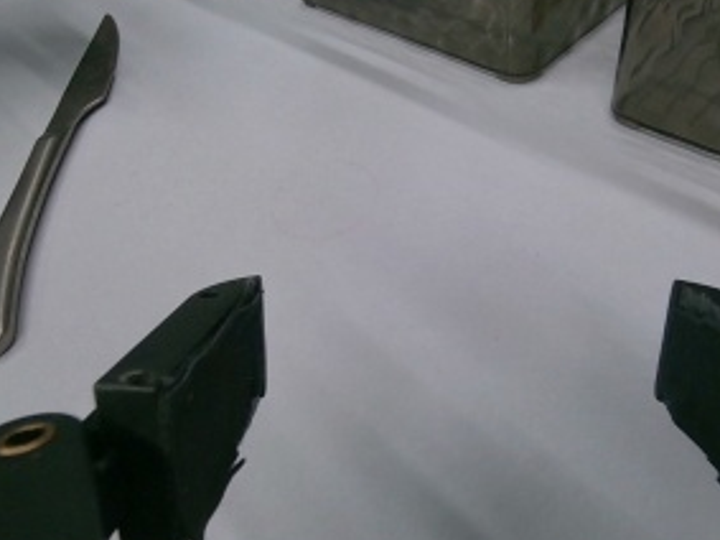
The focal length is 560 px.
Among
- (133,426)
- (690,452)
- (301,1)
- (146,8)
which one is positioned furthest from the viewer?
(146,8)

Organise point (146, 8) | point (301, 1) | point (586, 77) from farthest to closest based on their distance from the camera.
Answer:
point (146, 8) → point (301, 1) → point (586, 77)

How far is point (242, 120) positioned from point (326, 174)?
2.26 inches

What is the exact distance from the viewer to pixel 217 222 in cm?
20.1

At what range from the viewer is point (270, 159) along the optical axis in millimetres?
217

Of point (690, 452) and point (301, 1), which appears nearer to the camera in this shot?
point (690, 452)

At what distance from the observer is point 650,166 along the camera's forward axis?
17.3cm

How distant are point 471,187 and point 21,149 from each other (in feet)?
0.67

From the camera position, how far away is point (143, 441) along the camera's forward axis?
0.07m

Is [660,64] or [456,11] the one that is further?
[456,11]

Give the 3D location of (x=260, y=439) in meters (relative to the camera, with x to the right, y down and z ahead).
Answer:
(-0.025, 0.043, 0.144)

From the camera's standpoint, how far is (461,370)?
0.469ft

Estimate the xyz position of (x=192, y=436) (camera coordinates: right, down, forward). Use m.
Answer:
(-0.020, 0.020, 0.069)

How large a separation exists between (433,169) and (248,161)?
7.4 centimetres

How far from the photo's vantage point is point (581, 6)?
21.5 cm

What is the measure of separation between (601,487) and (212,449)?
8.7cm

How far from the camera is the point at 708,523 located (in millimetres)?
108

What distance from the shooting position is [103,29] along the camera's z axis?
0.32 metres

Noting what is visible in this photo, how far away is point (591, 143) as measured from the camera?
0.18 m

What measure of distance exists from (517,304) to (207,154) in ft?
0.47

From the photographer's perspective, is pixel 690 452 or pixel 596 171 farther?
pixel 596 171

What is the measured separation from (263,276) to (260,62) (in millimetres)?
134

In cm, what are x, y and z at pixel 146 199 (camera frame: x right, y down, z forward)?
(-8.1, -2.7, 21.7)
